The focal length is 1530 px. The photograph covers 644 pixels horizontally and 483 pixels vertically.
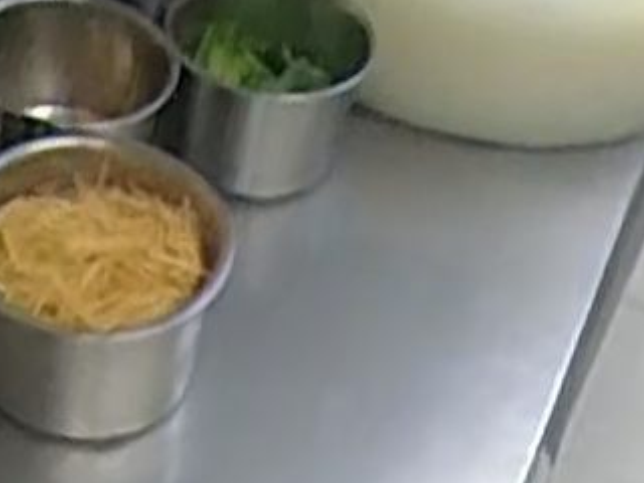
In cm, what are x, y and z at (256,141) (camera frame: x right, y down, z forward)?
(-3.6, -5.4, 83.5)

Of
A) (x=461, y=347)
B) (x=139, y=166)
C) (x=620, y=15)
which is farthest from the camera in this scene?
(x=620, y=15)

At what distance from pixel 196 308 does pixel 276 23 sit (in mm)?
221

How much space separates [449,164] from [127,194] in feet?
0.697

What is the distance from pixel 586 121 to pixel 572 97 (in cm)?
2.9

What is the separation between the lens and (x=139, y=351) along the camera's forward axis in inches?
26.88

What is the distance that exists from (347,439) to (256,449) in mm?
46

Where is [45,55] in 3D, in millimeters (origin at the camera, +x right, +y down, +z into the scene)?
(-150, -102, 824)

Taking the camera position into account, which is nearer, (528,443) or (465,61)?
(528,443)

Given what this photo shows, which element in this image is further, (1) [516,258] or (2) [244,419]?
(1) [516,258]

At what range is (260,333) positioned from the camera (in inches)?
31.94

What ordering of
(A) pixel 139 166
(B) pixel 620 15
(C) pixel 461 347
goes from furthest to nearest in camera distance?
(B) pixel 620 15 → (C) pixel 461 347 → (A) pixel 139 166

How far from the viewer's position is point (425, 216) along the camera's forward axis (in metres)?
0.850

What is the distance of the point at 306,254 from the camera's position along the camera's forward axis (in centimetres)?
84.6

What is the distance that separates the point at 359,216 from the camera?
849 millimetres

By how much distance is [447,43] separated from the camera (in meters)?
0.890

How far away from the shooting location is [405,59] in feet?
2.935

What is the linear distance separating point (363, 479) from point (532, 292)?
0.157 m

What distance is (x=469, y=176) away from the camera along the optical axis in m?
0.869

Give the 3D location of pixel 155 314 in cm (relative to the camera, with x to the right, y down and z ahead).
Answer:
(-7.5, 3.3, 69.2)

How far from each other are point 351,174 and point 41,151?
0.641 ft

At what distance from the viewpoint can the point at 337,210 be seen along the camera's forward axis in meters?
0.849

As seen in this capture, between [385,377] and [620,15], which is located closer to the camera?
[385,377]
